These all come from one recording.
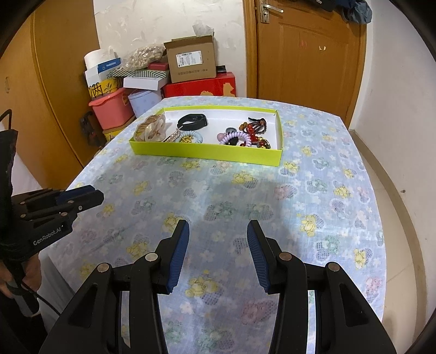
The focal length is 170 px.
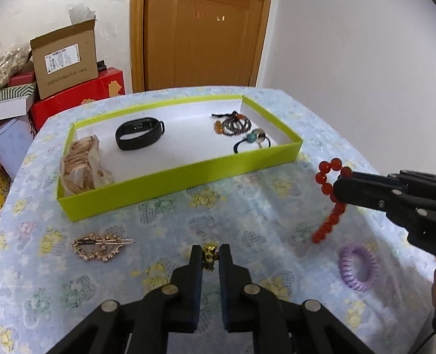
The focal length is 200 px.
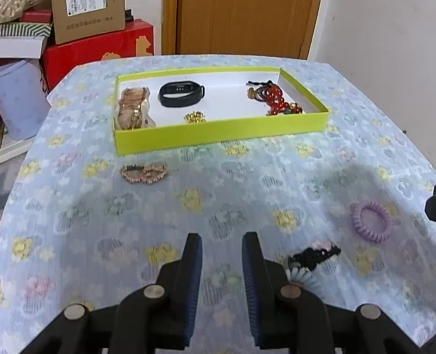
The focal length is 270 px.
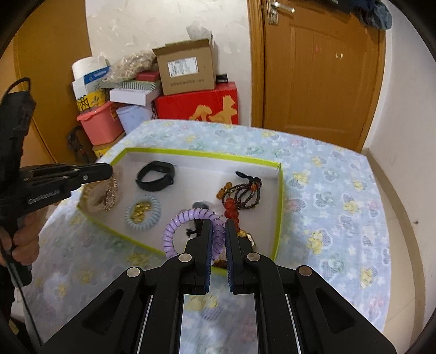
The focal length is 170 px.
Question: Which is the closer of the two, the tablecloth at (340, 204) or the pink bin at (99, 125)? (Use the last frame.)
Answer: The tablecloth.

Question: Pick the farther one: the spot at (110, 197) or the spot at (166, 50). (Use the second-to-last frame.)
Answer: The spot at (166, 50).

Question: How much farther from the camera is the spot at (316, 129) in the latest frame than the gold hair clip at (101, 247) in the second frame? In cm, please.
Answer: 75.1 cm.

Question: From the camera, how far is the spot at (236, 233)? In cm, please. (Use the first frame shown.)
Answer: 18.6 cm.

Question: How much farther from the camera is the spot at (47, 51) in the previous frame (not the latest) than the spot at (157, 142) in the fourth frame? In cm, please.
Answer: 28.8 cm.

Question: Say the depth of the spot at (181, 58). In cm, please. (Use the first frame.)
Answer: 67.3 cm.

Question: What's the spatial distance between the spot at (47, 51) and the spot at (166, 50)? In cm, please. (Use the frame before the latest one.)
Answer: 52.9 cm.

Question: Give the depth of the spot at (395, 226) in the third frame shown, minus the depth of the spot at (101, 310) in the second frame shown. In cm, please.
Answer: 18.7 cm.

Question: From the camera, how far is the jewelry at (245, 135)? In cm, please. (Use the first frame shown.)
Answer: 27.0 cm.

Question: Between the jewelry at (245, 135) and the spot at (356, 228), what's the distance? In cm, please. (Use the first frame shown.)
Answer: 22.8 cm.

